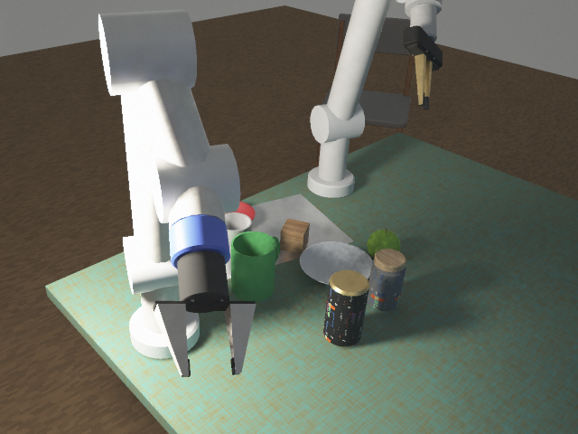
1. What is the depth value of the jar at 386,279?
a) 100.6 cm
b) 181.9 cm
a
2. What is the depth value of the can at 345,307?
a) 43.2 cm
b) 91.5 cm
c) 62.8 cm
b
3. What is the depth value of the plate at 333,260?
a) 174.3 cm
b) 116.9 cm
b
4. What is the depth value of the block at 294,236?
a) 65.7 cm
b) 36.9 cm
c) 117.0 cm
c
5. What is the depth value of pixel 248,316?
a) 103.3 cm
b) 38.3 cm
c) 62.9 cm
c
